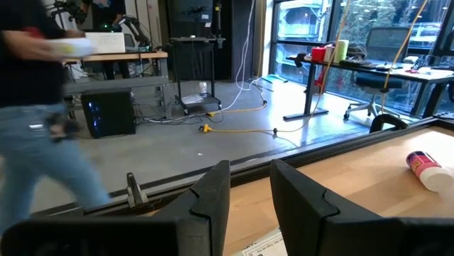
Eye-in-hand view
<question>What's the sideways correction so the jaws line up with the vial at <425, 169>?</question>
<answer>33.4 cm to the right</answer>
<question>Can you tell how far the vial at <425, 169> is from the camera?</question>
<answer>39.7 cm</answer>
